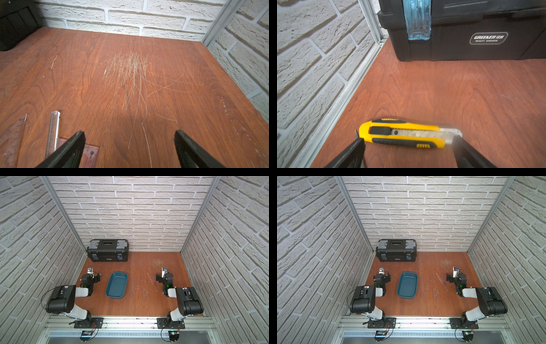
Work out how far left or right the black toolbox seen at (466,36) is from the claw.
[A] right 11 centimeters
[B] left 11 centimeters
[A] right 11 centimeters

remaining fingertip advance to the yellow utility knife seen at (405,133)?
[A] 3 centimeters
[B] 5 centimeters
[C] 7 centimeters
[A] 3 centimeters

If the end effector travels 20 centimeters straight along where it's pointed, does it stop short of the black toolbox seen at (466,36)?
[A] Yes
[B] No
[B] No

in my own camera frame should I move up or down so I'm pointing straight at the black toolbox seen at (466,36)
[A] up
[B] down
[A] up

